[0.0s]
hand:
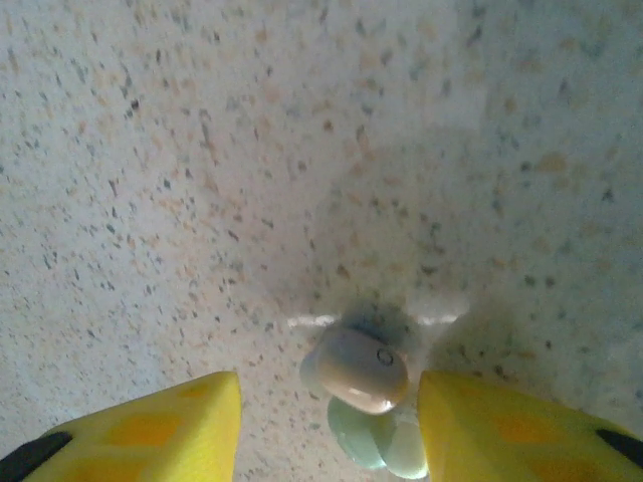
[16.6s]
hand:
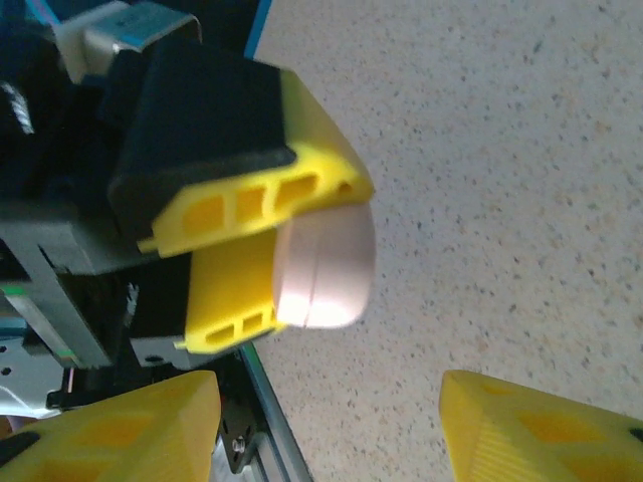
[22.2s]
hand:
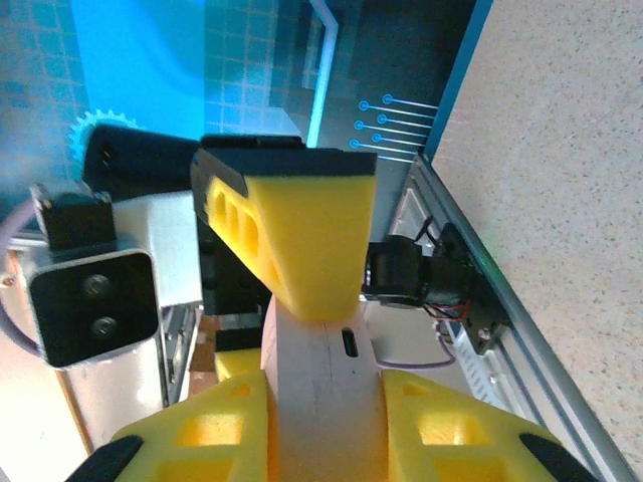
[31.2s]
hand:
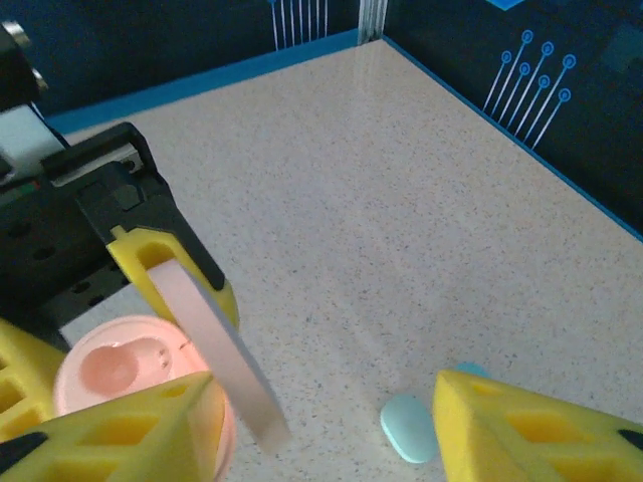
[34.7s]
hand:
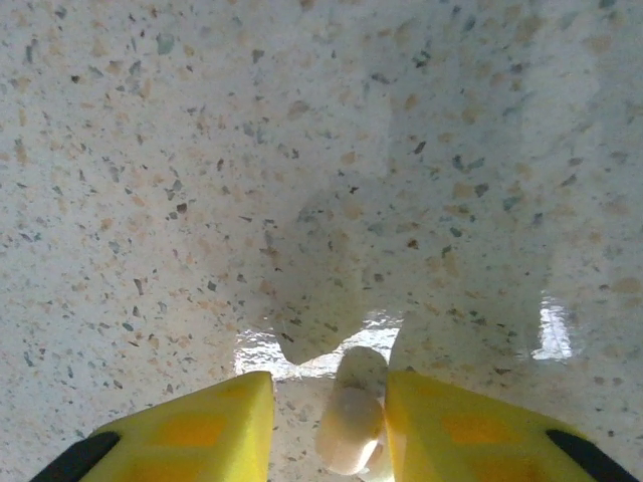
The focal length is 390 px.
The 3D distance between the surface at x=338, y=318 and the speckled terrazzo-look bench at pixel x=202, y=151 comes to 0.048 m.
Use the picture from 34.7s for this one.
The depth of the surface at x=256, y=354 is 0.101 m.
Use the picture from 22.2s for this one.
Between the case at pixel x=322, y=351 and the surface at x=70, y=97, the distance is 0.758 m.
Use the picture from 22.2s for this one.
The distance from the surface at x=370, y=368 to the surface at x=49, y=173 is 0.848 m.
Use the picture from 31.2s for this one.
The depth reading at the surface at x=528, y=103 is 0.595 m.
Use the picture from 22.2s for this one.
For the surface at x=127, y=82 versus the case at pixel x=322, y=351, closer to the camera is the case at pixel x=322, y=351.
